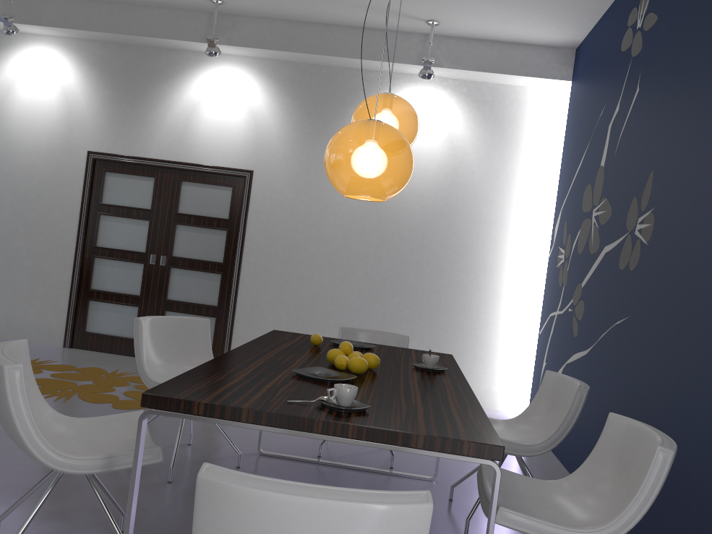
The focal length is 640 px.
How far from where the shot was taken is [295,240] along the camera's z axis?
6.48 m

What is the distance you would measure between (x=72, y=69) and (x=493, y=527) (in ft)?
21.2

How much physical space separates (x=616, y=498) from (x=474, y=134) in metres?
4.57

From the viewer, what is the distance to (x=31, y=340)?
21.9 feet

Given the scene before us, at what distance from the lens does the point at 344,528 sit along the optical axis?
1.28 meters

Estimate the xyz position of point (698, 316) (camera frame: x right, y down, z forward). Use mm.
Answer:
(1527, 222, 2865)

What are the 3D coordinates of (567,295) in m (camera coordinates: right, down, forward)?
(1.70, 0.23, 5.16)

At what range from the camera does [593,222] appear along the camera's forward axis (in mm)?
4699

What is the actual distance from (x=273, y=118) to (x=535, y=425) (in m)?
4.23

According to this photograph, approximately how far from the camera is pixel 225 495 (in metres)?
1.30

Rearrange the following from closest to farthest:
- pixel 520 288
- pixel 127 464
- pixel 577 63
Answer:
pixel 127 464, pixel 577 63, pixel 520 288

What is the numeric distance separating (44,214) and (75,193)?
1.31ft

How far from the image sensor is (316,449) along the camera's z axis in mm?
4256

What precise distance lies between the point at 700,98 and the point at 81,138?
5755 mm

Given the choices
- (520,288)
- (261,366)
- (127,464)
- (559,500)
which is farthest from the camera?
(520,288)

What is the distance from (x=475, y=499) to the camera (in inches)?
146

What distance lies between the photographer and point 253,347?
3.21 meters

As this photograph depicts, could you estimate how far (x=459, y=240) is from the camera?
636 centimetres

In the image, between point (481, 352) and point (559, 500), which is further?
point (481, 352)

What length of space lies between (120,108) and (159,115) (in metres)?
0.42

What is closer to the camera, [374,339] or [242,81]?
[374,339]

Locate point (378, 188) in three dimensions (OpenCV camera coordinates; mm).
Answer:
(85, -297, 2438)

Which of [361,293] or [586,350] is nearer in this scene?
[586,350]
